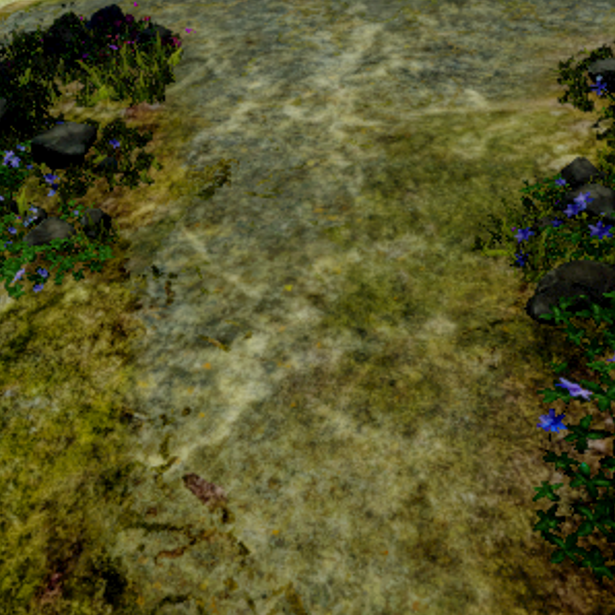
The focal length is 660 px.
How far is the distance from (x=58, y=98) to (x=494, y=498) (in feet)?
20.5

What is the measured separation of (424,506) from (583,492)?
0.68 metres

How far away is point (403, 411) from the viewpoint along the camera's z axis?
3.61 m

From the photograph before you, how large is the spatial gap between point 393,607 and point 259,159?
3.81m

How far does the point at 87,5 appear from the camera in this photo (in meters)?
9.55

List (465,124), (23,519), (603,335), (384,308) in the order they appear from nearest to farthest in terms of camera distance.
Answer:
1. (23,519)
2. (603,335)
3. (384,308)
4. (465,124)

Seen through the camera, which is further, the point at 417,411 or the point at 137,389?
the point at 137,389

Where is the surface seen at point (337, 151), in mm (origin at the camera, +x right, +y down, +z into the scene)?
(242, -1356, 5613)

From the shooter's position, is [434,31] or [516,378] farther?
[434,31]

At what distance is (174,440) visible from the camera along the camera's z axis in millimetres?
3584

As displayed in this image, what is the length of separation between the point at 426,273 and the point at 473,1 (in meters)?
5.20

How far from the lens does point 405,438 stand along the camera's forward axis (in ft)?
11.4

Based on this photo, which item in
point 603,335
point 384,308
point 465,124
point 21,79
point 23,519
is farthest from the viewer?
point 21,79

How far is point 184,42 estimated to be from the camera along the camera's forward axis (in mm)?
7918

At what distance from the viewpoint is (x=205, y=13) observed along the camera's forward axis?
864 cm

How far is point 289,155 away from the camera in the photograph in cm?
564

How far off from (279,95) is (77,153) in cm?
211

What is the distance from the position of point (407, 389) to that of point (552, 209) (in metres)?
1.93

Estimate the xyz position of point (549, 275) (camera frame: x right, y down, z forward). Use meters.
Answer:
(1.37, -0.20, 3.91)

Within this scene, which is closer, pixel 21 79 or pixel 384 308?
pixel 384 308

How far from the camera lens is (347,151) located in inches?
220

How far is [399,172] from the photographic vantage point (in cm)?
529

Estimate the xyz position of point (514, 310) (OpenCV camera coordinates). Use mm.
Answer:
(1216, -3, 4075)
